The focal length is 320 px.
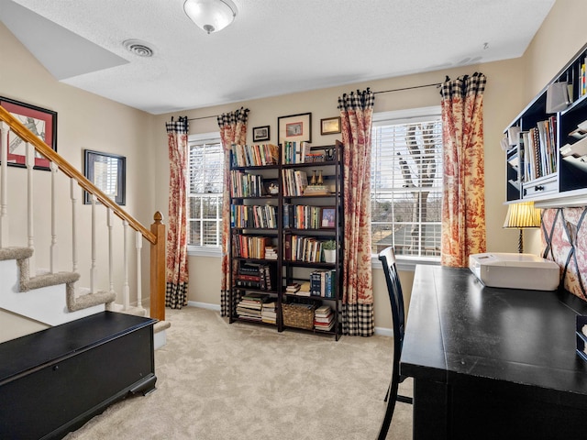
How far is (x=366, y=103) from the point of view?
10.2 feet

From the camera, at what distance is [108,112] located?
3.79 metres

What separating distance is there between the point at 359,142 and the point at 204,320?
8.54ft

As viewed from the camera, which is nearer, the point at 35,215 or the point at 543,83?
the point at 543,83

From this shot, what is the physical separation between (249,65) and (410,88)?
1.55m

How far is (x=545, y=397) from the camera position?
0.71m

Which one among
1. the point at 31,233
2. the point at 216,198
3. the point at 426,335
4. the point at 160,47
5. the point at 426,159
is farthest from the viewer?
the point at 216,198

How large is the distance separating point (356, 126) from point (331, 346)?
2130mm

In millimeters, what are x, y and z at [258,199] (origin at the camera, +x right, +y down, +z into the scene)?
(-412, -241, 3678)

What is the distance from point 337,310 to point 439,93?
226cm

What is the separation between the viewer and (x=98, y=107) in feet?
12.1

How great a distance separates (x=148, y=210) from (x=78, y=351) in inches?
112

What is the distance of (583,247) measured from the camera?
5.00 feet

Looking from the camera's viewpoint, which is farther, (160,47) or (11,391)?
(160,47)

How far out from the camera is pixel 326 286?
10.2ft

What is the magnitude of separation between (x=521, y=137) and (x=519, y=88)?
1266 mm

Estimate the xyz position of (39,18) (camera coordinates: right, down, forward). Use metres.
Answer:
(-2.11, -1.67, 2.62)

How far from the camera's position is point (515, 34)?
2338 millimetres

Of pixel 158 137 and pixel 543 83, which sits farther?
pixel 158 137

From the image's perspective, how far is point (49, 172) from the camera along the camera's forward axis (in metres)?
3.12

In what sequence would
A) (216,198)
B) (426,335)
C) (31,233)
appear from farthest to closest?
(216,198)
(31,233)
(426,335)

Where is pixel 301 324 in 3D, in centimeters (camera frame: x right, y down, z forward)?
(8, 107, 320)

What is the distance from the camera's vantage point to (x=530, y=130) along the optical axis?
5.50ft
